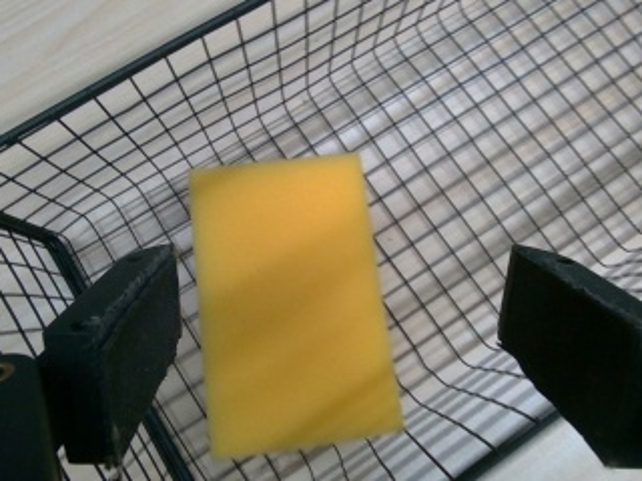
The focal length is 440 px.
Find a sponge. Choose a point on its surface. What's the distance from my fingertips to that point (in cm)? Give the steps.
Where the fingertips would meet: pixel (340, 269), depth ~ 11.4 cm
Sponge: pixel (289, 301), depth ~ 16.0 cm
Ahead = object depth - fingertip depth = 16.0 - 11.4 = 4.6 cm
Right of the fingertips ~ -1.4 cm
Down from the fingertips ~ 1.5 cm
Distance = sqrt(ahead**2 + right**2 + down**2) = sqrt(4.6**2 + (-1.4)**2 + 1.5**2) = 5.0 cm
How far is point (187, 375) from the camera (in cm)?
18.9
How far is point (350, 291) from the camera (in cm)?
16.1
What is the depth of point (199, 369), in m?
0.19
